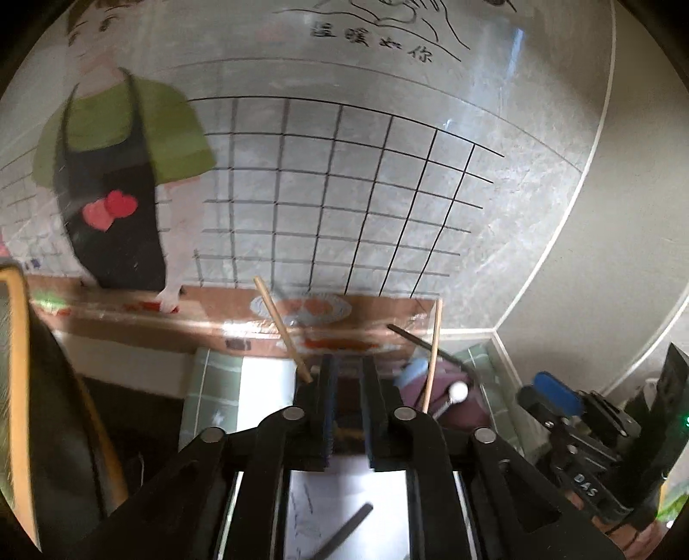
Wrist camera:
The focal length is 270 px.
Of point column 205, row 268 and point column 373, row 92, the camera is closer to point column 373, row 92.
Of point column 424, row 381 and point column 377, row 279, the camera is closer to point column 424, row 381.
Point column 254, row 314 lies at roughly 30 centimeters from the camera.
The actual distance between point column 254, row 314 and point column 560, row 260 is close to 40 centimeters.
